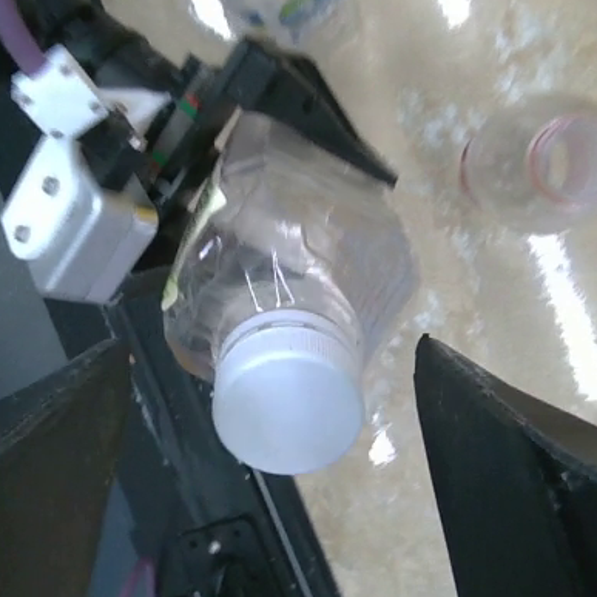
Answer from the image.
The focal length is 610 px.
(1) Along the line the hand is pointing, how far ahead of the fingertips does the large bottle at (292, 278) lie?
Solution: About 0.035 metres
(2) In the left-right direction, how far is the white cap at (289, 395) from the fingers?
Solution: Right: 0.005 metres
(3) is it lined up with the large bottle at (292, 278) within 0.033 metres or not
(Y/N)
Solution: Y
